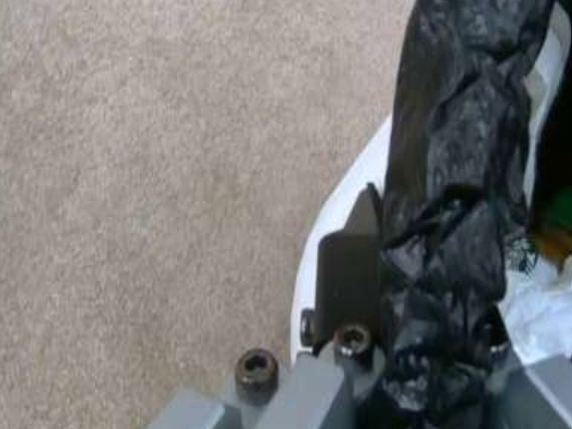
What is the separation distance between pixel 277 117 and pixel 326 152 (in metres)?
0.051

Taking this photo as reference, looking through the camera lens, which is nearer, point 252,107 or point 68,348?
point 68,348

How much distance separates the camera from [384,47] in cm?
50.6

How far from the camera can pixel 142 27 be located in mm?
449

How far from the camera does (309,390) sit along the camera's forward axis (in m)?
0.089

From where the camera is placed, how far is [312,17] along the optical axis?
498 mm

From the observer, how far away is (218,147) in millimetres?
425

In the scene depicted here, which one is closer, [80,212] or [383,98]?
[80,212]

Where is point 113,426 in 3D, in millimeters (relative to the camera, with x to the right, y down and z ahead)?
(-114, 106, 339)

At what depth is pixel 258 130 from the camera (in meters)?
0.440

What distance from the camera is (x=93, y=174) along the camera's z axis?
0.395 metres

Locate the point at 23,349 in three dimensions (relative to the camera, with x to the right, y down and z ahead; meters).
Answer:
(-0.173, 0.068, 0.345)

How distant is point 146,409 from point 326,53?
0.296 m

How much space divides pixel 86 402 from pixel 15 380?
45mm

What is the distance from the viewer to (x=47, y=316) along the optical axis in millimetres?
354

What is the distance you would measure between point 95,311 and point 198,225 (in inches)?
3.44

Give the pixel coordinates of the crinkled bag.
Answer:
(455, 164)

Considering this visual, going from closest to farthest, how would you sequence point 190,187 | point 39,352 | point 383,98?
point 39,352 < point 190,187 < point 383,98
